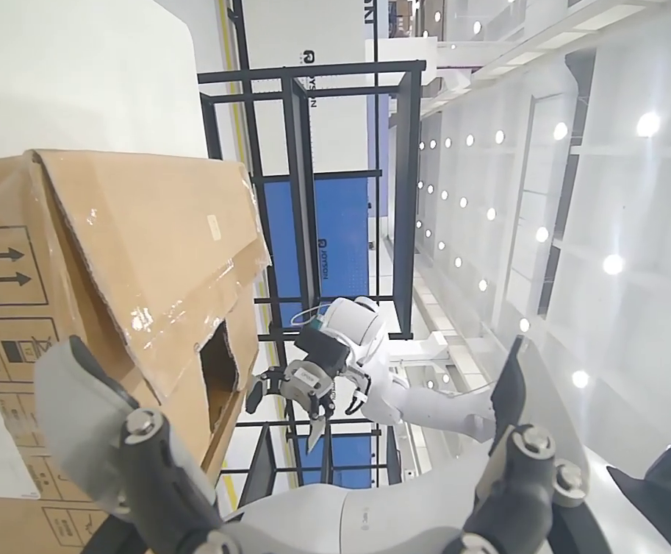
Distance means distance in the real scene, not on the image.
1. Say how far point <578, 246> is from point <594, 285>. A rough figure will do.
about 2 feet
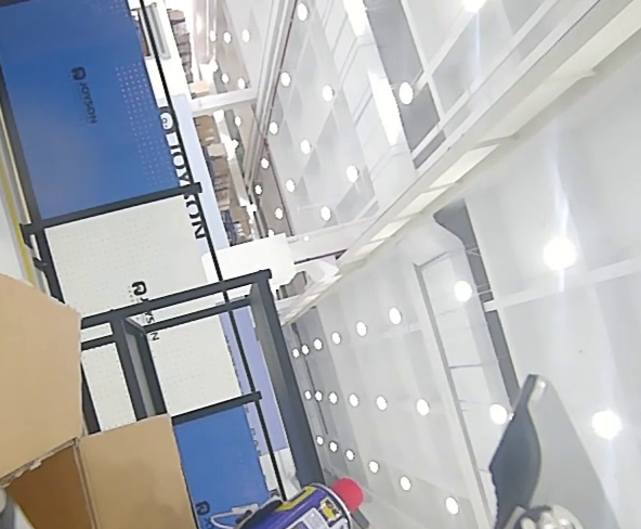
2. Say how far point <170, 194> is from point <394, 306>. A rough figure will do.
about 14 feet
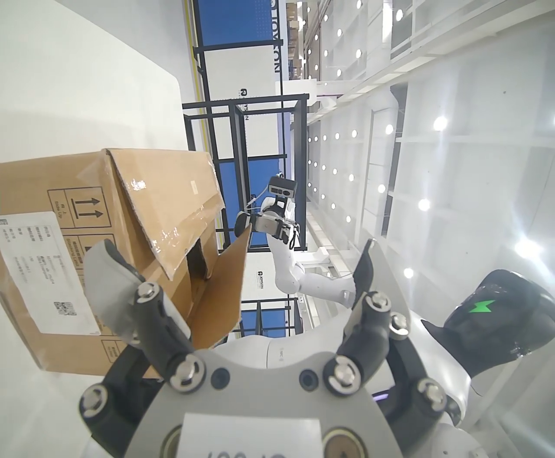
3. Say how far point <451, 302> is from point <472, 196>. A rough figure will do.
about 7 feet
